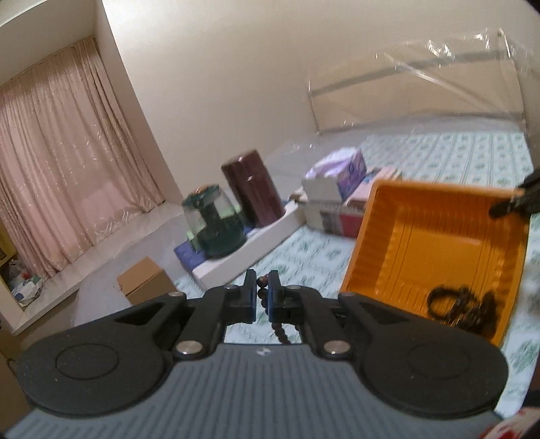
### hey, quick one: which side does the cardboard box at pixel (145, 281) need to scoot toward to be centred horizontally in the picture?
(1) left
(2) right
(2) right

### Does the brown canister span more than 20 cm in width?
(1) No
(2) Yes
(1) No

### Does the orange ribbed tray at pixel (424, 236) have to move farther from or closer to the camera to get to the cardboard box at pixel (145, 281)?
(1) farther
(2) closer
(1) farther

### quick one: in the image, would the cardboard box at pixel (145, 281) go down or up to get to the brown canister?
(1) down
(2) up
(2) up

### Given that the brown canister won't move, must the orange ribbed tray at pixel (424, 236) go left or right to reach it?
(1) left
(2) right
(1) left

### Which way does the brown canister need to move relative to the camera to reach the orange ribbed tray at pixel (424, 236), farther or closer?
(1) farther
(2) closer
(2) closer

